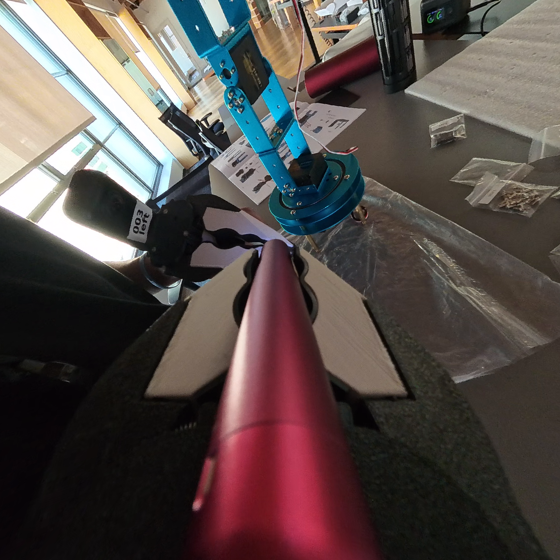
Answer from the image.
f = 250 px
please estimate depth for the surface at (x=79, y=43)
Roughly 3.312 m from the viewpoint.

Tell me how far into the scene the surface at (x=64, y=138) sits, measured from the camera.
Somewhere near 2.325 m.

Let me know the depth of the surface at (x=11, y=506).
I'd estimate 0.130 m.

